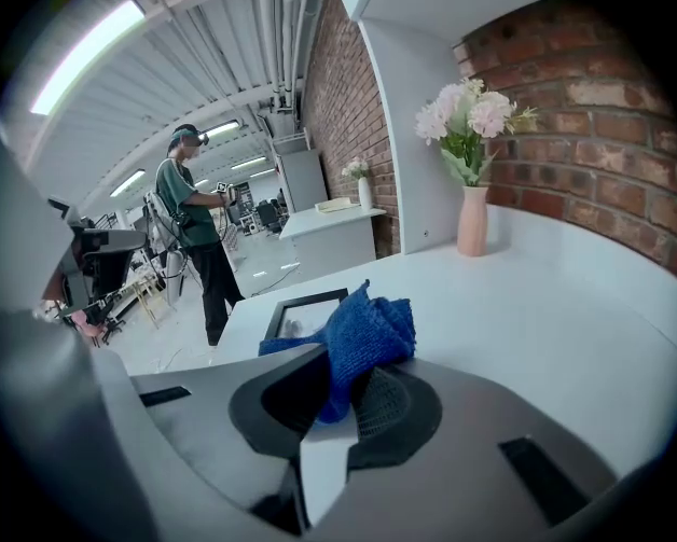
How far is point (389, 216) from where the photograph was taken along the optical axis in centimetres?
89.8

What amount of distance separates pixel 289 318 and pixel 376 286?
0.144 meters

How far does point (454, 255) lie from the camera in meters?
0.281

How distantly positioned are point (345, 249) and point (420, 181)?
674mm

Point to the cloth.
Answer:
[360,333]

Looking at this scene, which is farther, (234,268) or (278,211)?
(278,211)

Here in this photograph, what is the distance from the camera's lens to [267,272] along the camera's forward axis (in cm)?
230.1

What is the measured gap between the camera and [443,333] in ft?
0.516

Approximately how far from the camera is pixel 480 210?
0.222 meters

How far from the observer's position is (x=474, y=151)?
16.8cm

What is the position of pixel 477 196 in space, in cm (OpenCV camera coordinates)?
(24.0, -12.7, 21.5)

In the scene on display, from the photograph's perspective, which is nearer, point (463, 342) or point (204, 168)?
point (463, 342)

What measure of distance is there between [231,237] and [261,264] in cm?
84.9

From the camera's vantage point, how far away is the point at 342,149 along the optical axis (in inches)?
47.09

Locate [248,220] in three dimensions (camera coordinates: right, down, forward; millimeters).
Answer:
(-2270, -1262, 3710)

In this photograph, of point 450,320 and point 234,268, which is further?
point 234,268

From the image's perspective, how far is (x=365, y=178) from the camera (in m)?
0.907

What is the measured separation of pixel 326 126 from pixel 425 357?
199.2cm
